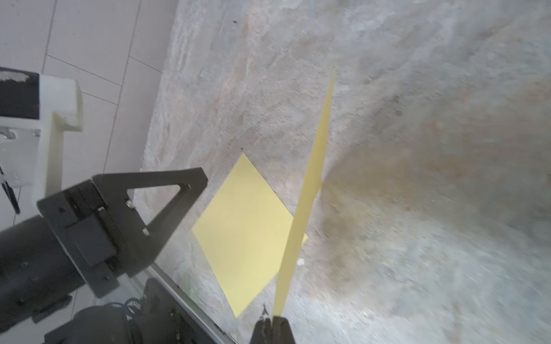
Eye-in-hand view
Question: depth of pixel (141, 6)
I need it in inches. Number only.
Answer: 21.4

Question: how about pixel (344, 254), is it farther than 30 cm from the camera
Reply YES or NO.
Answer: NO

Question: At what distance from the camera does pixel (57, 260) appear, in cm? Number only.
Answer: 15.9

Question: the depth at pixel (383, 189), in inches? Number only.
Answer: 9.2

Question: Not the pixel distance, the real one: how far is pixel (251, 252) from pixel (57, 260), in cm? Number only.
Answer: 19.8

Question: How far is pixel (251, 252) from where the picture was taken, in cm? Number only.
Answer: 31.5

